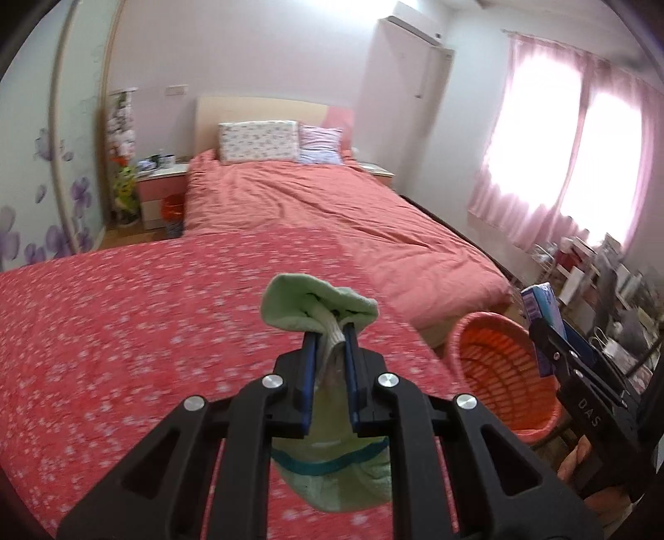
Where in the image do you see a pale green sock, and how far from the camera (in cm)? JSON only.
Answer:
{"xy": [317, 305], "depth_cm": 11.8}

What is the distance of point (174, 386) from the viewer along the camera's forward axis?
215 mm

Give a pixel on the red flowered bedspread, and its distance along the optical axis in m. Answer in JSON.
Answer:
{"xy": [125, 332], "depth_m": 0.243}

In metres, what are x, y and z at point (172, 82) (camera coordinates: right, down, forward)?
(-1.251, -1.488, 1.285)

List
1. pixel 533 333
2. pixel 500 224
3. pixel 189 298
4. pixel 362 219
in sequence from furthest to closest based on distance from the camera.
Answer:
pixel 500 224 → pixel 362 219 → pixel 189 298 → pixel 533 333

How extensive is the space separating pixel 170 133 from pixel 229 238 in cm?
188.5

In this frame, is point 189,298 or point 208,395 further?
point 189,298

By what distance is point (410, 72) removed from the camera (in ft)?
6.95

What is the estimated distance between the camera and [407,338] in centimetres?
34.5

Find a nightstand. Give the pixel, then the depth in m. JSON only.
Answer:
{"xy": [160, 195], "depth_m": 1.529}

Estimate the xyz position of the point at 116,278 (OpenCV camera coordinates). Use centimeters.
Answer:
(-35.1, 1.0, 30.9)

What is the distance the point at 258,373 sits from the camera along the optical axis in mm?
259

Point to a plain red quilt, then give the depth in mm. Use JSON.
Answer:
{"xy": [332, 207], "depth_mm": 1347}

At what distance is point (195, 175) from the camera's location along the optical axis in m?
1.40

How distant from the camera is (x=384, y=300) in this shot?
0.40m

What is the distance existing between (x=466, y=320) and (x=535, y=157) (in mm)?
2305

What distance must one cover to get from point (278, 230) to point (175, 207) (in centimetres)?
144.7

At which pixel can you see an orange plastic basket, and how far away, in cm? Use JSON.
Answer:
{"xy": [497, 366], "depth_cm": 45.4}

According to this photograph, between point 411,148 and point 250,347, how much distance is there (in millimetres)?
3188

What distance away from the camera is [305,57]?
164.6cm

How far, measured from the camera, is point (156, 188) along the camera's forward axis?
1.49 m

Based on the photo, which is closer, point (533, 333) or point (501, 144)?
point (533, 333)
